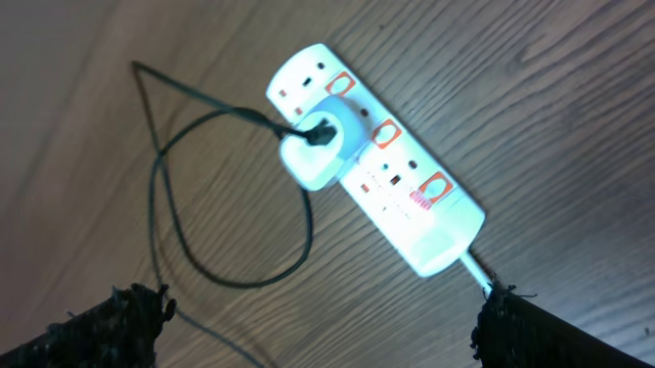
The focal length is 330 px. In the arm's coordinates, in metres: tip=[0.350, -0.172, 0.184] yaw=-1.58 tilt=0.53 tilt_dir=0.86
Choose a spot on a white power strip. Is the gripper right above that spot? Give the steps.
White power strip: pixel (420, 208)
Going straight down, the gripper lands at: (418, 210)
Offset right in the image ≈ 0.001 m
Offset up in the image ≈ 0.002 m
Image right, in the arm's axes = (cos(yaw), sin(yaw)) = (cos(-1.58), sin(-1.58)) = (-0.009, -1.000)
Image up, in the arm's axes = (-sin(yaw), cos(yaw)) = (1.000, -0.009)
Move = offset right · image right + offset up · image up = 0.001 · (-0.009, -1.000) + 0.002 · (1.000, -0.009) = (0.002, -0.001) m
Target = tip + move = (0.350, -0.172) + (0.002, -0.001) = (0.352, -0.173) m
Distance to move = √(0.002² + (-0.001)²) = 0.002 m
Lined up (within 0.02 m)? 0.002 < 0.02, so yes
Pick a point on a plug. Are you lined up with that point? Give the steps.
Plug: pixel (319, 154)
Going straight down, the gripper lands at: (418, 210)
Offset right in the image ≈ -0.066 m
Offset up in the image ≈ 0.040 m
Image right, in the arm's axes = (cos(yaw), sin(yaw)) = (cos(-1.58), sin(-1.58)) = (-0.009, -1.000)
Image up, in the arm's axes = (-sin(yaw), cos(yaw)) = (1.000, -0.009)
Move = offset right · image right + offset up · image up = -0.066 · (-0.009, -1.000) + 0.040 · (1.000, -0.009) = (0.041, 0.066) m
Target = tip + move = (0.350, -0.172) + (0.041, 0.066) = (0.391, -0.106) m
Distance to move = √(0.041² + 0.066²) = 0.078 m
Lined up (within 0.02 m)? 0.078 ≥ 0.02, so no
